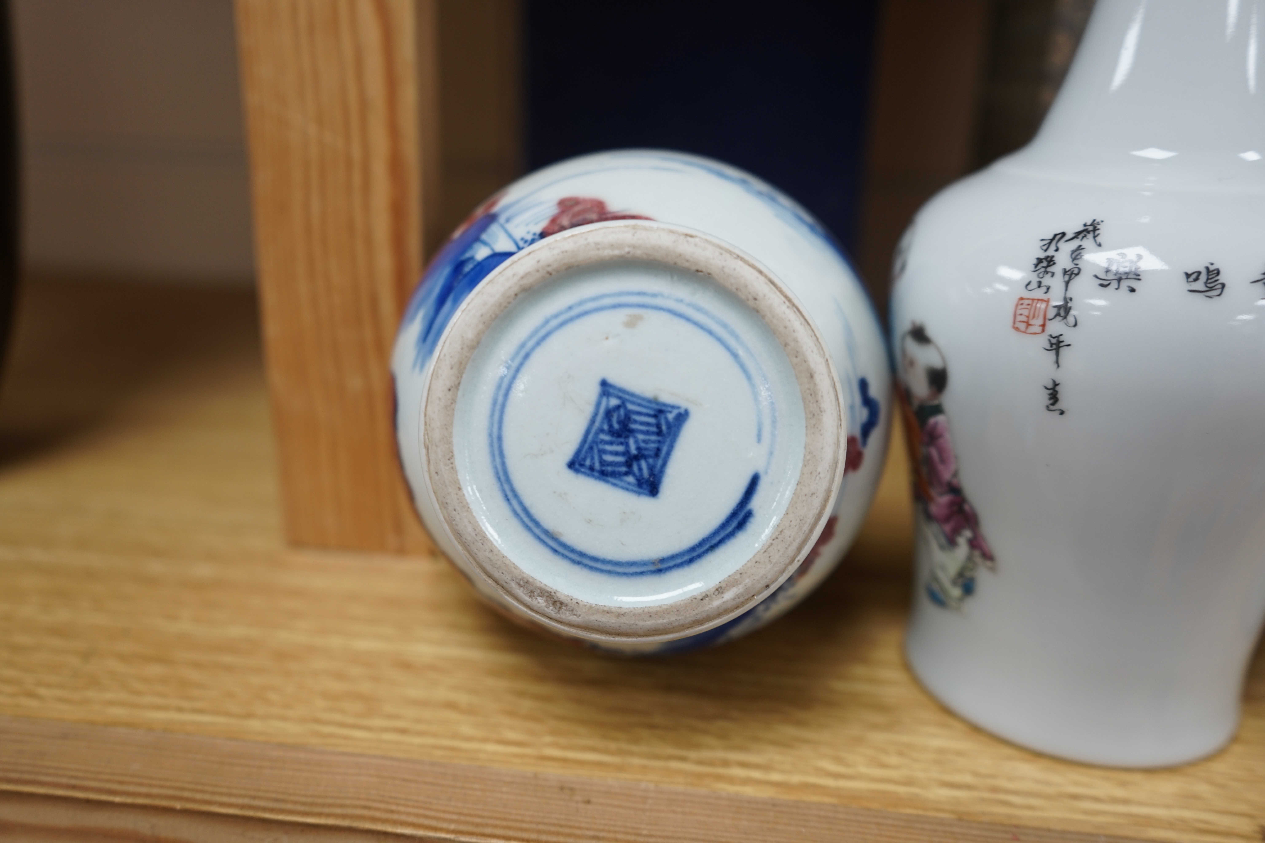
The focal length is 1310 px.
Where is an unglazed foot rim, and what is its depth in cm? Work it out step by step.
Location: (805, 372)
Endpoints: (516, 254), (759, 599)
Span in pixels = √((759 − 516)² + (599 − 254)²) = 422 px
Real span ≈ 7.8 cm
Distance from the camera = focal length × real span / span in pixels = 1310 × 7.8 / 422 = 24.2 cm
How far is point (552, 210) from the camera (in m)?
0.26
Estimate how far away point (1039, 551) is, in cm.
26.6
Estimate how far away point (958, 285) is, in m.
0.26
